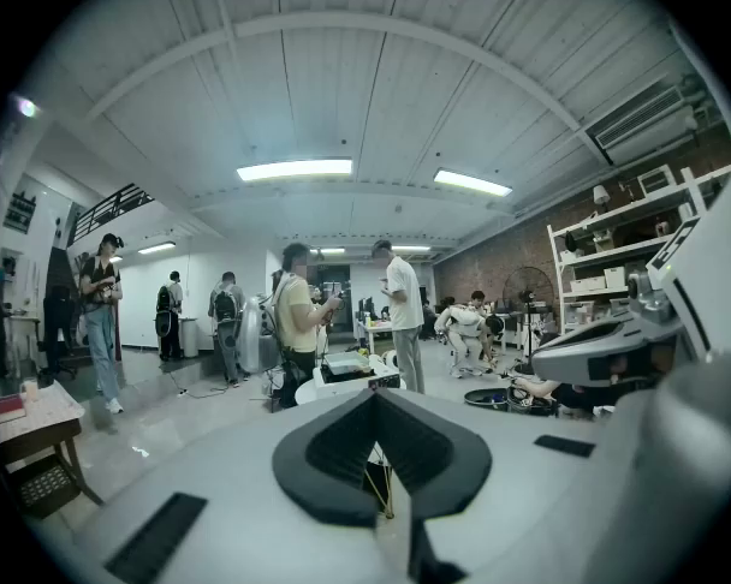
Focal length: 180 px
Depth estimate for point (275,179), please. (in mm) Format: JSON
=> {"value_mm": 2063}
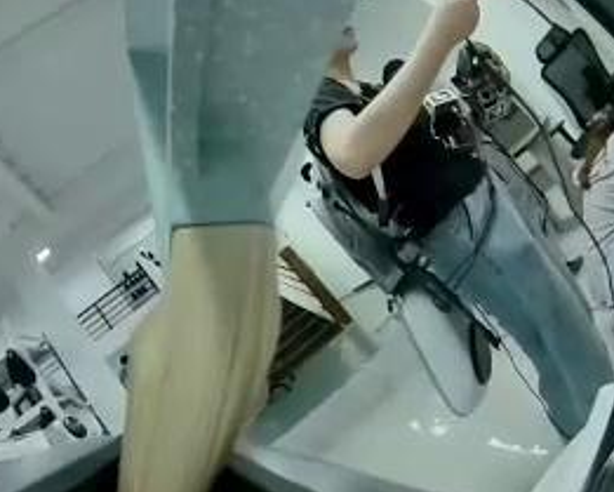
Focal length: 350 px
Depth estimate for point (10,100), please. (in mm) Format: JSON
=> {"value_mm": 1384}
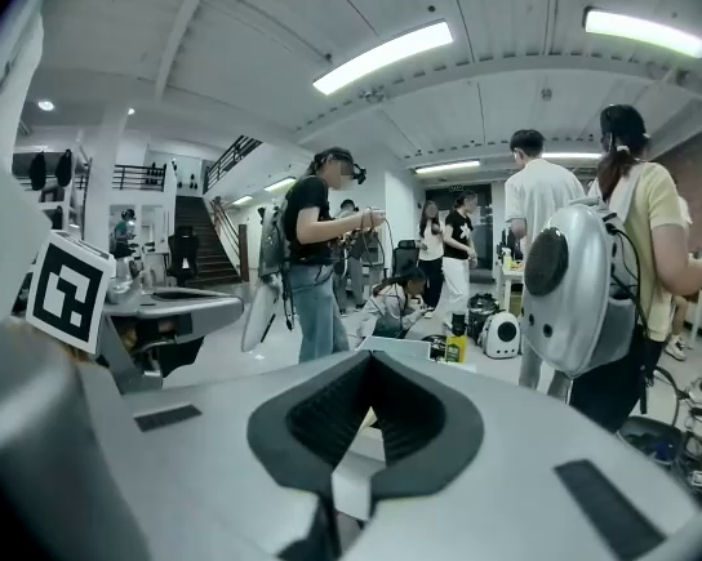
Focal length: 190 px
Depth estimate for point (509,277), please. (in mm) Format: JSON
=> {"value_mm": 1514}
